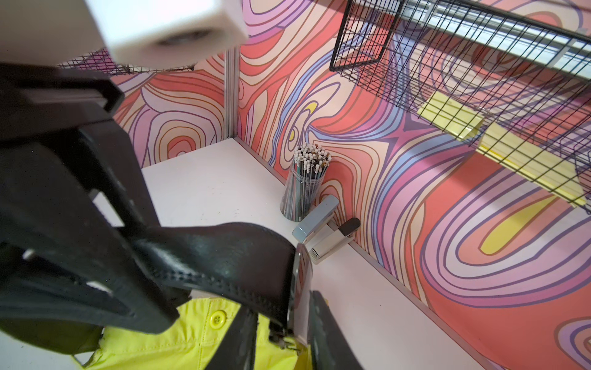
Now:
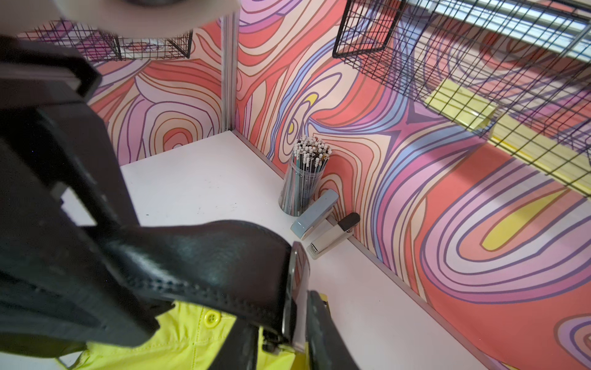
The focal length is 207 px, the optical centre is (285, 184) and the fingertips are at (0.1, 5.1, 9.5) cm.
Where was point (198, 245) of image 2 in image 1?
[212, 243]
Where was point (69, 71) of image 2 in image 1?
[97, 92]
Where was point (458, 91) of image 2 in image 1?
[447, 102]
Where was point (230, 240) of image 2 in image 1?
[240, 240]
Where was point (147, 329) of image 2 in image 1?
[169, 317]
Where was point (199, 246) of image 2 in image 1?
[214, 244]
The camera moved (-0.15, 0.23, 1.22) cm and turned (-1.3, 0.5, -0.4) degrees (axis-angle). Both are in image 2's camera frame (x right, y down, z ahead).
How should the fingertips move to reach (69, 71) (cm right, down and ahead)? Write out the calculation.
Same point in image 1: (97, 92)
Lens distortion: small
Corrected for the turn = (97, 92) rotated by (1.3, -0.5, 0.4) degrees = (92, 84)
Disparity in x = 92 − 69 = 23 px
Pixels from centre = 92 − 285 = -193 px
Depth = (focal length × move right − pixels from centre × move ahead) / disparity = (207 × (-0.15) − (-193) × 1.22) / 23 = (-31.05 − (-235.46)) / 23 = 204.41 / 23 = 8.9 cm
Right of the camera ≈ -9.3 cm
Down from the camera ≈ -4.5 cm
Offset = (right, down, depth) − fingertips = (-9.3, -4.5, 8.9) − (0.1, 5.1, 9.5) = (-9.4, -9.6, -0.6) cm
Between the fingers? no
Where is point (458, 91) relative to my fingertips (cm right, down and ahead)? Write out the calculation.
Same point in image 1: (447, 102)
Lens distortion: small
Corrected for the turn = (447, 102) rotated by (1.3, -0.5, 0.4) degrees = (446, 98)
Disparity in x = 446 − 458 = -12 px
Pixels from centre = 446 − 285 = 161 px
Depth = (focal length × move right − pixels from centre × move ahead) / disparity = (207 × (-0.15) − 161 × 1.22) / (-12) = (-31.05 − 196.42) / (-12) = -227.47 / (-12) = 19.0 cm
Right of the camera ≈ 16.0 cm
Down from the camera ≈ -8.0 cm
Offset = (right, down, depth) − fingertips = (16.0, -8.0, 19.0) − (0.1, 5.1, 9.5) = (15.9, -13.1, 9.5) cm
Between the fingers? no
